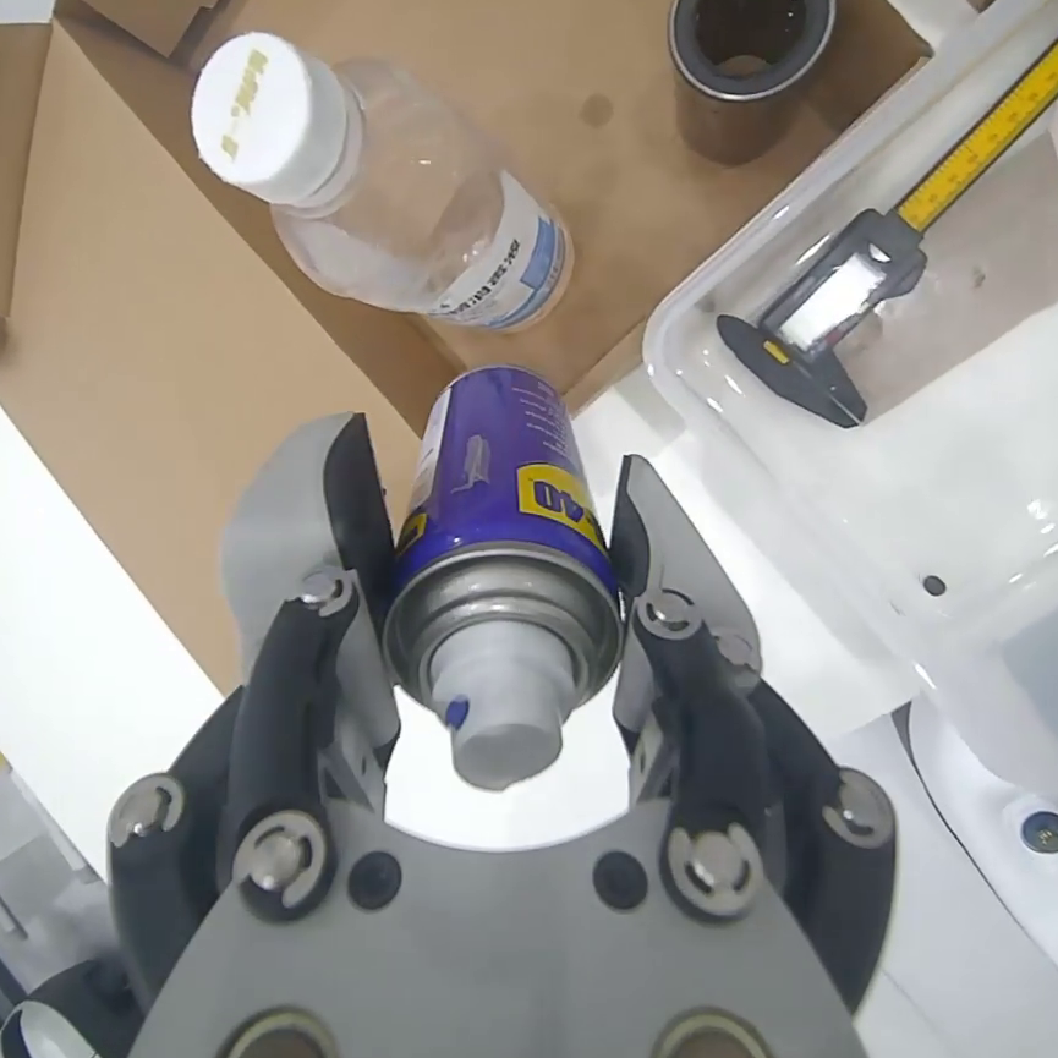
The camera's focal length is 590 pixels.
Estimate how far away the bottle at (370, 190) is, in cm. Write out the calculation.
Real size ≈ 5.6 cm
Edges: (293, 260), (456, 112)
Apparent size = √((456 - 293)² + (260 - 112)²) = 220 px
Depth = focal length × real size / apparent size = 590 × 5.6 / 220 = 15.0 cm
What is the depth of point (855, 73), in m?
0.208
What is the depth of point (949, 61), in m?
0.144
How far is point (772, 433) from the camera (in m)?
0.263
